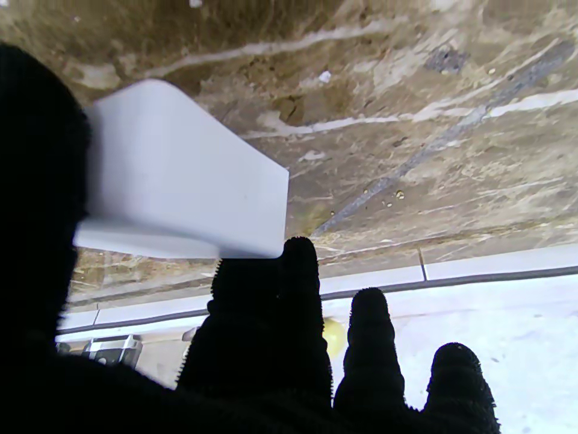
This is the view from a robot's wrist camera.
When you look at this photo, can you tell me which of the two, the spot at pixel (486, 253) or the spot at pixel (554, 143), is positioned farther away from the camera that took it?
the spot at pixel (486, 253)

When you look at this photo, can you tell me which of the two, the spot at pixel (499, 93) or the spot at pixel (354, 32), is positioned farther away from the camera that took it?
the spot at pixel (499, 93)

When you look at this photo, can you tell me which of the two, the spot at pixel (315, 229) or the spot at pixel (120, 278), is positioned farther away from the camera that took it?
the spot at pixel (120, 278)

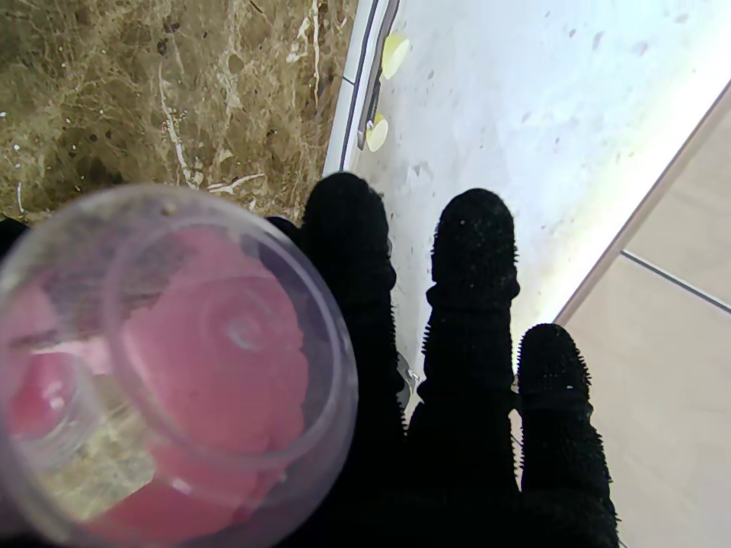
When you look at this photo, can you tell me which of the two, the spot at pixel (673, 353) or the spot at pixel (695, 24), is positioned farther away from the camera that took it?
the spot at pixel (673, 353)

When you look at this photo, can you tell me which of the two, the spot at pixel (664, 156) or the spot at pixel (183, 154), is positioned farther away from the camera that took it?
the spot at pixel (183, 154)

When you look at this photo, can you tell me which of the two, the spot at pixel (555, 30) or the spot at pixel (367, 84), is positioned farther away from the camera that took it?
the spot at pixel (367, 84)

